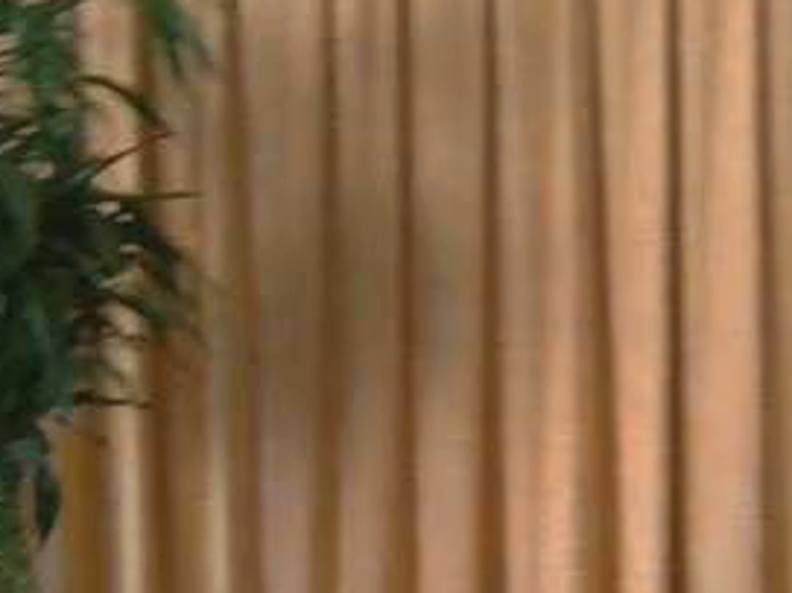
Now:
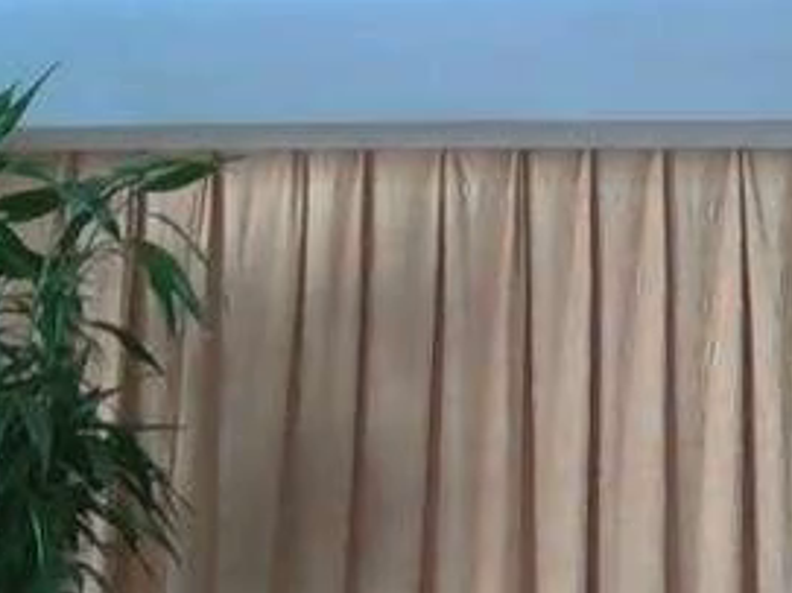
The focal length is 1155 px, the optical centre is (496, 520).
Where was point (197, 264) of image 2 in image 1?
[209, 9]
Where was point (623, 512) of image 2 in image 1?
[711, 272]
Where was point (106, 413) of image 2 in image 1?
[115, 182]
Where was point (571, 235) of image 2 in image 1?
out of view
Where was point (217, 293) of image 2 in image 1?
[235, 41]
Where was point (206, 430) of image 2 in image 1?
[233, 200]
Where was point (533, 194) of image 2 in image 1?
out of view
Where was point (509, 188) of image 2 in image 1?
out of view
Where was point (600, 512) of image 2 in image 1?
[684, 274]
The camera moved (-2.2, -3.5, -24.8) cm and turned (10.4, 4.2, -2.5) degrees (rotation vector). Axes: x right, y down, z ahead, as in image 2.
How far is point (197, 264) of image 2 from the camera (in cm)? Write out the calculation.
In image 1: (209, 9)
Lens distortion: small
With the camera's turn undone = (209, 9) rotated by (-10.4, -4.2, 2.5) degrees = (155, 223)
Shift in x = 155 − 197 = -42 px
Pixels from centre = 155 − 496 = -341 px
Depth = (focal length × move right − pixels from centre × move ahead) ÷ shift = (1155 × (-2.2) − (-341) × (-24.8)) ÷ (-42) = (-2541 − 8456.8) ÷ (-42) = -10997.8 ÷ (-42) = 261.9 cm
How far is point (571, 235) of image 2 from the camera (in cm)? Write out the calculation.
In image 1: out of view, so can't triangulate
Depth ≈ 263.5 cm
